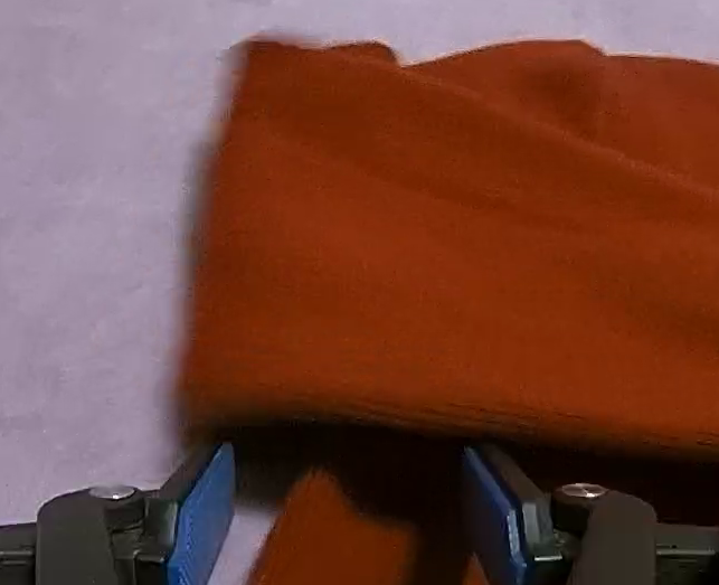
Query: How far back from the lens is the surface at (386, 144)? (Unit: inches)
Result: 8.7 in.
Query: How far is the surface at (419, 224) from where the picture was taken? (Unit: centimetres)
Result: 20.1 cm.
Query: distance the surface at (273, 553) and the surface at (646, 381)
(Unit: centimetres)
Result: 8.3 cm.
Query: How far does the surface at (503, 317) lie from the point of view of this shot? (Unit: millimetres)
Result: 179 mm.
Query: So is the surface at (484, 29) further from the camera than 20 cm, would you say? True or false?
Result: True.
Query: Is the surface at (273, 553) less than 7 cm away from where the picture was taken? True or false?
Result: False.
